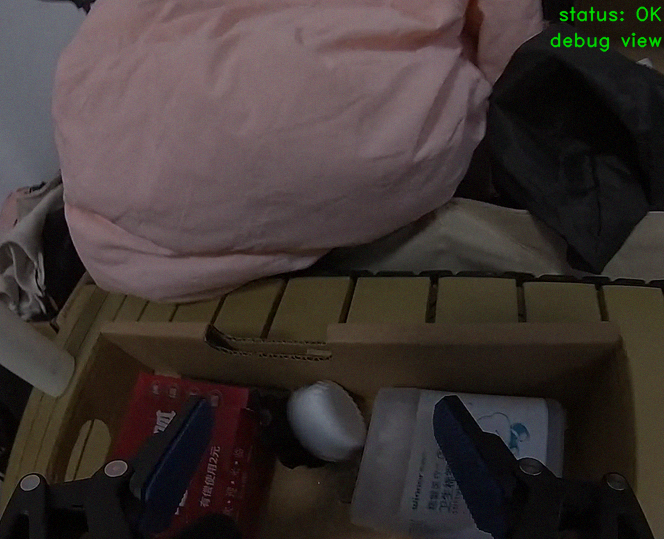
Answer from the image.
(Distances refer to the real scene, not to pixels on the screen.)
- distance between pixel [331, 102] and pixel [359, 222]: 73 mm
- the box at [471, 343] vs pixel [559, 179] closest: the box at [471, 343]
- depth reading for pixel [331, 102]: 151 mm
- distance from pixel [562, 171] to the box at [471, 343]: 151 mm
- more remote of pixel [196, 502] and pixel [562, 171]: pixel [562, 171]
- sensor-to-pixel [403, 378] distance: 135 mm
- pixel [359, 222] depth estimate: 196 mm
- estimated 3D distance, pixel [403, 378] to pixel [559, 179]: 164 mm
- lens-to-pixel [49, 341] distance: 289 mm
